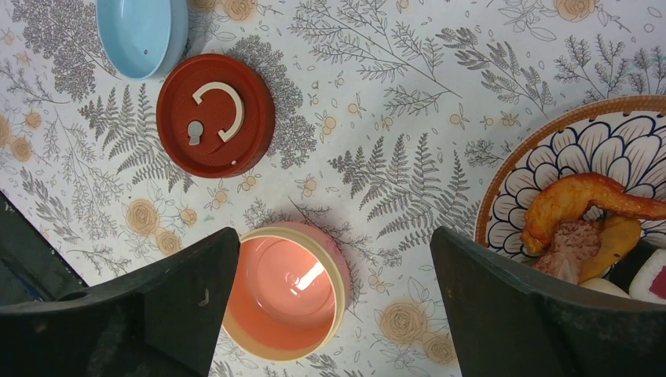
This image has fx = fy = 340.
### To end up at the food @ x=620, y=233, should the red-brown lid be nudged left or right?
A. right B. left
A

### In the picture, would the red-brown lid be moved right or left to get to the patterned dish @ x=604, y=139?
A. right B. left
A

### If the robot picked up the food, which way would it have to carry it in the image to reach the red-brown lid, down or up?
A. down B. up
B

